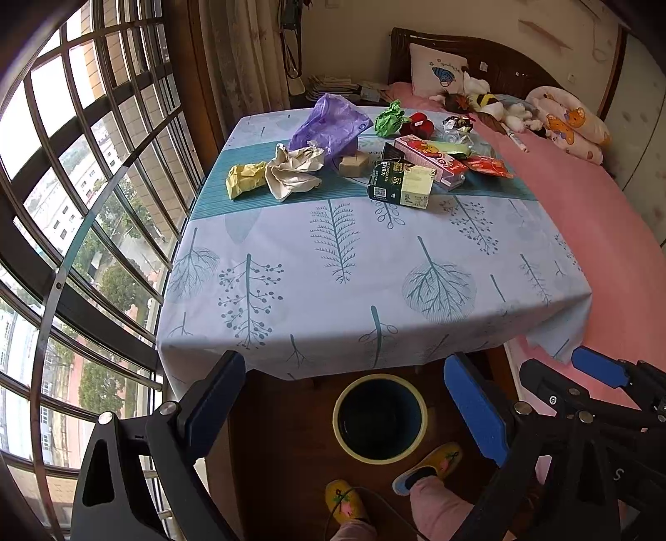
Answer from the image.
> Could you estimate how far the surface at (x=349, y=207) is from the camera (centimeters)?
35.9 cm
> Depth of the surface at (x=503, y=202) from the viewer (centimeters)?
38.7 cm
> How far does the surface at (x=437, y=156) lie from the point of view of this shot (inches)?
15.0 in
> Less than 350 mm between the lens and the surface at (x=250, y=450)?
no
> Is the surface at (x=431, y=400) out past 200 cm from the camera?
no
